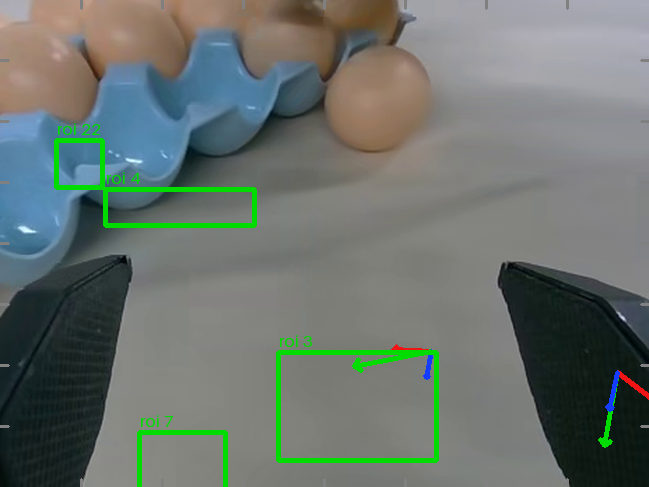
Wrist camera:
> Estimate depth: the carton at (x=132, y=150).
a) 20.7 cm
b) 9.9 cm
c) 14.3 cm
a
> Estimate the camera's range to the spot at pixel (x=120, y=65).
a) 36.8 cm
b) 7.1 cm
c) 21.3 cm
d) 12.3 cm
c
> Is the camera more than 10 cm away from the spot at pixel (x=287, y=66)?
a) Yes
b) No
a
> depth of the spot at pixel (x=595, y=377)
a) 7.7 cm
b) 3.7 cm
a
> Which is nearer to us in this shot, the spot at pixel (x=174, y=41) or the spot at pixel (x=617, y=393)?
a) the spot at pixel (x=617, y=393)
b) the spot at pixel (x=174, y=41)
a
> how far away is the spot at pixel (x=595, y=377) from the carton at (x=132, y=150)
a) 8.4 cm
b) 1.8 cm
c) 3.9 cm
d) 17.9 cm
d
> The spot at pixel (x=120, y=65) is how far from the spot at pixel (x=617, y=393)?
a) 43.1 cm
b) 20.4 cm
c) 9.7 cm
b
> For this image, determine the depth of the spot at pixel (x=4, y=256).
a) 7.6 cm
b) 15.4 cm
b
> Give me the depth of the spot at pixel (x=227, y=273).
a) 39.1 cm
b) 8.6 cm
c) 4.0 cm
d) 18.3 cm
d
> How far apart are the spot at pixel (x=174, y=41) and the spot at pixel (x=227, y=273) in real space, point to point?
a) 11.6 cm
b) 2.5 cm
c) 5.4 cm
a
